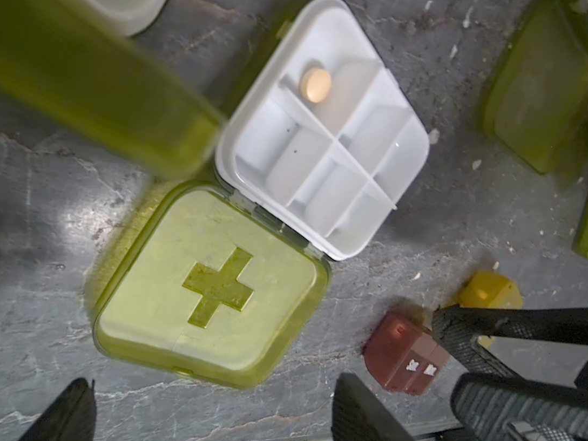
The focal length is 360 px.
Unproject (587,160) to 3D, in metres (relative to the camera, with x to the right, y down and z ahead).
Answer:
(0.216, -0.045, 0.331)

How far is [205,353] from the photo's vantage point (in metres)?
0.164

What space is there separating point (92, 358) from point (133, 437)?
5.5cm

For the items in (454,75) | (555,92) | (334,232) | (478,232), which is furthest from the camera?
(478,232)

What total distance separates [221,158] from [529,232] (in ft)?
0.945

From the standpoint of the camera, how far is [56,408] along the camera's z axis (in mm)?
72

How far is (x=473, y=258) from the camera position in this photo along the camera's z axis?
28.9 cm

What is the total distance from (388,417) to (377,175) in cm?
9.6

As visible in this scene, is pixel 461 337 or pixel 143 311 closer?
pixel 143 311

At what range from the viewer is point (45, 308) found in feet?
0.364

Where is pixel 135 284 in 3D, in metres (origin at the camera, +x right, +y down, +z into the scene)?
(-0.059, 0.022, 0.126)

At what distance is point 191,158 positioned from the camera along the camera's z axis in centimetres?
11.2

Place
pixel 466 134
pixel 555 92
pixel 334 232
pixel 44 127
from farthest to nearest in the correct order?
pixel 555 92 > pixel 466 134 > pixel 334 232 > pixel 44 127

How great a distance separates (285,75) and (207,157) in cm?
3.8

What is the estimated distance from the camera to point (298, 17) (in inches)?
4.61

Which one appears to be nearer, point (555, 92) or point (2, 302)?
point (2, 302)

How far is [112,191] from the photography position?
0.109 metres

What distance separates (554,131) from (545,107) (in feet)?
0.080

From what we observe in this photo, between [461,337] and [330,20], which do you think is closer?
[330,20]

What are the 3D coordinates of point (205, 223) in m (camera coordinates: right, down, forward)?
(-0.034, 0.001, 0.135)

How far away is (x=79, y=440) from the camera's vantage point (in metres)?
0.079

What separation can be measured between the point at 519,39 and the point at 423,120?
0.062m

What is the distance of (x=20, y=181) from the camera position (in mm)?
91
